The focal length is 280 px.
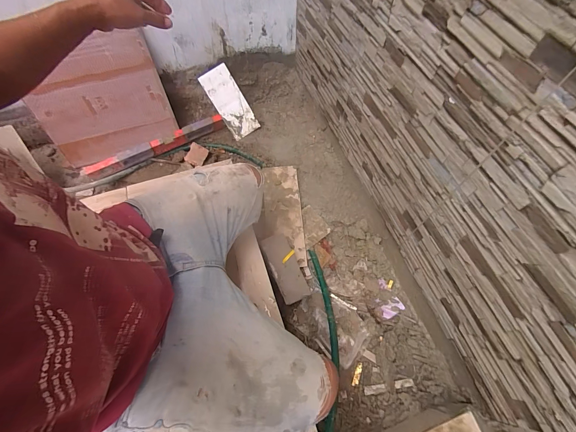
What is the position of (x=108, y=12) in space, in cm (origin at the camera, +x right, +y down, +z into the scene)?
(-28.8, -32.6, 44.2)

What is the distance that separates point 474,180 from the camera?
44.7cm

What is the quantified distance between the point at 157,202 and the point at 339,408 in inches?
25.84

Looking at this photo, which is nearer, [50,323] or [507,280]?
[50,323]

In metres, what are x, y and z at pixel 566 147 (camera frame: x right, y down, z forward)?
(0.319, -0.079, 0.316)

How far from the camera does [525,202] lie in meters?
0.378

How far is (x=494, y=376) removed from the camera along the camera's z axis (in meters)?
0.527

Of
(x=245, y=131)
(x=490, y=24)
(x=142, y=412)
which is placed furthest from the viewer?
(x=245, y=131)

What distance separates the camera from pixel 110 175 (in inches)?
37.80

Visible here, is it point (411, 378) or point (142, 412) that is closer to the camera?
point (142, 412)

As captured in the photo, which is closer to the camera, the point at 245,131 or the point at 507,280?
the point at 507,280

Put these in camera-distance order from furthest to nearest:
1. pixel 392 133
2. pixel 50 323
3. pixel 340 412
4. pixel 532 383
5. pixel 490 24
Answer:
pixel 340 412 → pixel 392 133 → pixel 532 383 → pixel 490 24 → pixel 50 323

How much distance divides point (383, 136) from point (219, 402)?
0.616 metres

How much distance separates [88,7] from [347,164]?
740mm

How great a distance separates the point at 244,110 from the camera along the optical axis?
3.396ft

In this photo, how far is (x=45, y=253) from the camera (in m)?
0.246

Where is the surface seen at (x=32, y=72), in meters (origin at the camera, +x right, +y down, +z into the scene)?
(-0.378, -0.211, 0.408)

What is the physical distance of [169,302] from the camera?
0.416 metres

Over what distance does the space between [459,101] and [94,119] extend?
1.033 metres

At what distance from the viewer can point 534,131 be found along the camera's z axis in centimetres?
34.2

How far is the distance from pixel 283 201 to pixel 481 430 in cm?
72.4

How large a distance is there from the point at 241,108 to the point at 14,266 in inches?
36.65

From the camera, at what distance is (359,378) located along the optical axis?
0.717 meters
